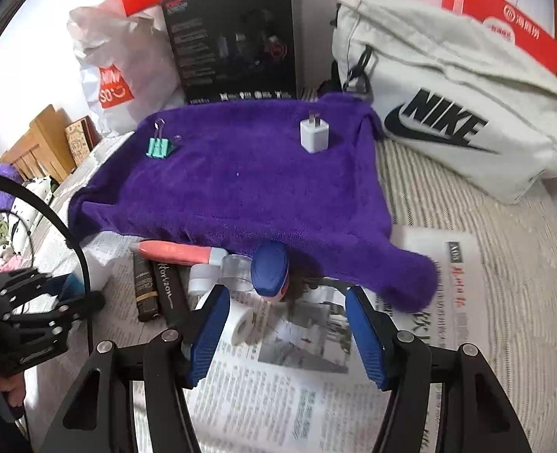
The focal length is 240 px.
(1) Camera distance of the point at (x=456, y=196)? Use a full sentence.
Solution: Looking through the camera, the point at (x=456, y=196) is about 20.3 cm away.
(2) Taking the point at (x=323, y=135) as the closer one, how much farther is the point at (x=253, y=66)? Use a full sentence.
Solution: Along the optical axis, the point at (x=253, y=66) is offset behind the point at (x=323, y=135) by 6.4 cm.
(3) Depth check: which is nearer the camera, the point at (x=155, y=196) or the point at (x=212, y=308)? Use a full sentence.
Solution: Between the point at (x=212, y=308) and the point at (x=155, y=196), the nearer to the camera turns out to be the point at (x=212, y=308).
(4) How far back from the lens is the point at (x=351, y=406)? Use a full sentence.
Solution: The camera sees the point at (x=351, y=406) at a depth of 10.9 cm.
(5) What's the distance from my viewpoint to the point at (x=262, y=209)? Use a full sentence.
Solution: The point at (x=262, y=209) has a depth from the camera of 20.8 cm.
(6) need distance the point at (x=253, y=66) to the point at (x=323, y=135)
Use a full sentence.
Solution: distance from the point at (x=253, y=66) to the point at (x=323, y=135) is roughly 18.7 cm
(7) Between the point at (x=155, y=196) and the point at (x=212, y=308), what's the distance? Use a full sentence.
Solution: The 3D distance between the point at (x=155, y=196) and the point at (x=212, y=308) comes to 19.4 cm.
